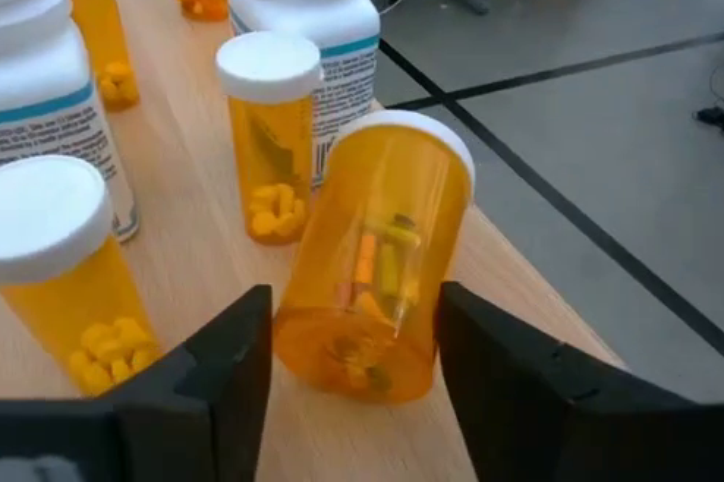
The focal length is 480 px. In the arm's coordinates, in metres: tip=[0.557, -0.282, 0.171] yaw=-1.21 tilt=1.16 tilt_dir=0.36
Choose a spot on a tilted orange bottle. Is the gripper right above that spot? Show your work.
Tilted orange bottle: pixel (375, 254)
Spot straight below the gripper: (351, 300)
Error right in the picture ≈ 0.004 m
Error up in the picture ≈ -0.001 m
Picture right, in the arm's axes = (cos(yaw), sin(yaw)) = (cos(-1.21), sin(-1.21)) = (0.353, -0.936)
Picture up, in the arm's axes = (-sin(yaw), cos(yaw)) = (0.936, 0.353)
Move = error right × picture right + error up × picture up = 0.004 × (0.353, -0.936) + (-0.001) × (0.936, 0.353) = (0.000, -0.004) m
Goal = tip + move = (0.557, -0.282) + (0.000, -0.004) = (0.557, -0.286) m
Distance to move = √(0.000² + (-0.004)²) = 0.004 m
Lined up (within 0.02 m)? 0.004 < 0.02, so yes
